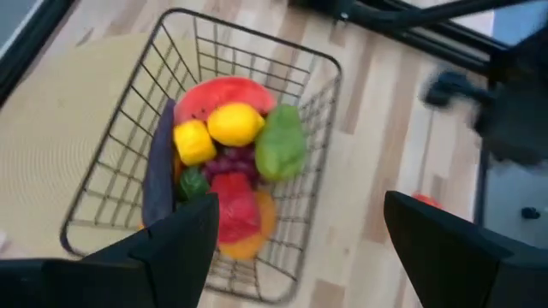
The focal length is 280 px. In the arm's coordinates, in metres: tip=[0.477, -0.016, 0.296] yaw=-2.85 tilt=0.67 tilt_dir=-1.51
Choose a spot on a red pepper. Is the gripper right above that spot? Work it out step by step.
Red pepper: pixel (238, 210)
Where the gripper would land: (252, 229)
Error right in the picture ≈ -0.017 m
Error up in the picture ≈ 0.019 m
Picture right, in the arm's axes = (cos(yaw), sin(yaw)) = (cos(-2.85), sin(-2.85)) = (-0.958, -0.287)
Picture up, in the arm's axes = (-sin(yaw), cos(yaw)) = (0.287, -0.958)
Move = error right × picture right + error up × picture up = -0.017 × (-0.958, -0.287) + 0.019 × (0.287, -0.958) = (0.022, -0.013) m
New position = tip + move = (0.477, -0.016) + (0.022, -0.013) = (0.499, -0.029) m
Length of the move = √(0.022² + (-0.013)²) = 0.026 m
Lined up (within 0.02 m)? 0.026 ≥ 0.02, so no
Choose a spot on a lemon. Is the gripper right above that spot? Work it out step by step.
Lemon: pixel (235, 120)
Where the gripper would land: (252, 229)
Error right in the picture ≈ -0.025 m
Error up in the picture ≈ 0.128 m
Picture right, in the arm's axes = (cos(yaw), sin(yaw)) = (cos(-2.85), sin(-2.85)) = (-0.958, -0.287)
Picture up, in the arm's axes = (-sin(yaw), cos(yaw)) = (0.287, -0.958)
Move = error right × picture right + error up × picture up = -0.025 × (-0.958, -0.287) + 0.128 × (0.287, -0.958) = (0.061, -0.115) m
New position = tip + move = (0.477, -0.016) + (0.061, -0.115) = (0.538, -0.131) m
Length of the move = √(0.061² + (-0.115)²) = 0.130 m
Lined up (within 0.02 m)? 0.130 ≥ 0.02, so no
